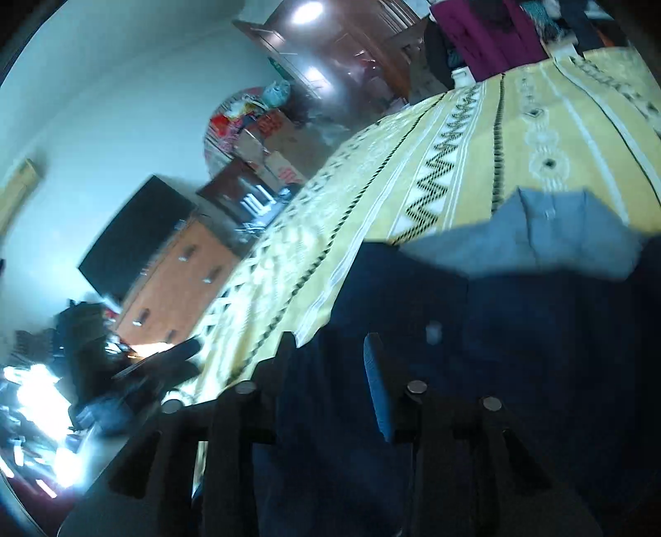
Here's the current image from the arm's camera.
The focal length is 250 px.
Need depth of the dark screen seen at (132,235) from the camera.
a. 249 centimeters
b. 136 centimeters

b. 136 centimeters

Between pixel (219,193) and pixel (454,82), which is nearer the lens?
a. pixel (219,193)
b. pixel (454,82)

b. pixel (454,82)

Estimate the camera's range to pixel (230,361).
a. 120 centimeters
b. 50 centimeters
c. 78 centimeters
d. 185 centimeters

b. 50 centimeters

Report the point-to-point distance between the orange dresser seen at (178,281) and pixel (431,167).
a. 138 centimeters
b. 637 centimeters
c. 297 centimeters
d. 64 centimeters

a. 138 centimeters

